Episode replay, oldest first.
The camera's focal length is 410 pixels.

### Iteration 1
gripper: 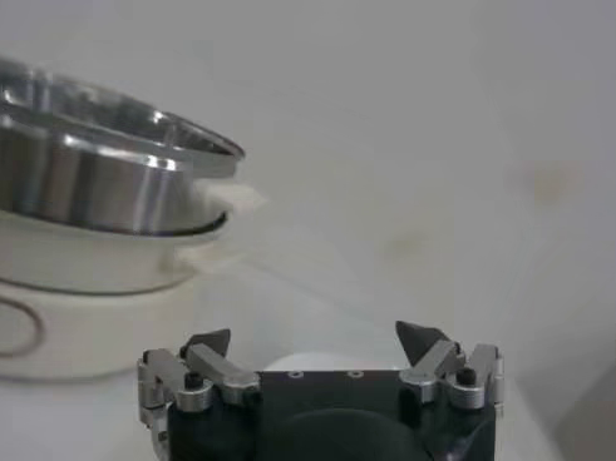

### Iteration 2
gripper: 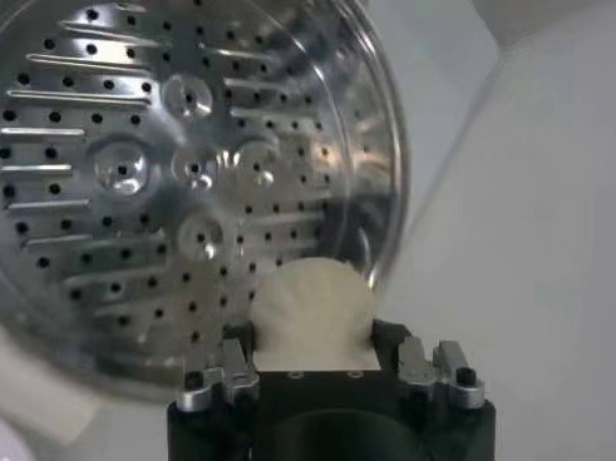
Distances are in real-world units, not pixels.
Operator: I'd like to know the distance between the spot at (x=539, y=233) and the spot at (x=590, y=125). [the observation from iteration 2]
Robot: roughly 0.169 m
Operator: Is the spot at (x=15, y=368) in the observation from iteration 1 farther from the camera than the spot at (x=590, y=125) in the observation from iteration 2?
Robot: no
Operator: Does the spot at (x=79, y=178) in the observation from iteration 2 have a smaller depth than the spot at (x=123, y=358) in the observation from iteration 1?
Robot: yes
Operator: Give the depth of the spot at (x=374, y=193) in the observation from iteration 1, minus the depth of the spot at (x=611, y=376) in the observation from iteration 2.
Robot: 0.346 m
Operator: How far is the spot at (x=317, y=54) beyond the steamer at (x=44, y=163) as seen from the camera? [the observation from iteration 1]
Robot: roughly 0.435 m
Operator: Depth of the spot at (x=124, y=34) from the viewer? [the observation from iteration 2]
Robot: roughly 0.287 m
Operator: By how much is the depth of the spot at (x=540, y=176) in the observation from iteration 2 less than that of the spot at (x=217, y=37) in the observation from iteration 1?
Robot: 0.168 m
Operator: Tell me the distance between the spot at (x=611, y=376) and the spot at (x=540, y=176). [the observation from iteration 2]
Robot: roughly 0.273 m
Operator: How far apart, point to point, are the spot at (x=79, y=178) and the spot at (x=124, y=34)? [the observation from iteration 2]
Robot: roughly 0.106 m
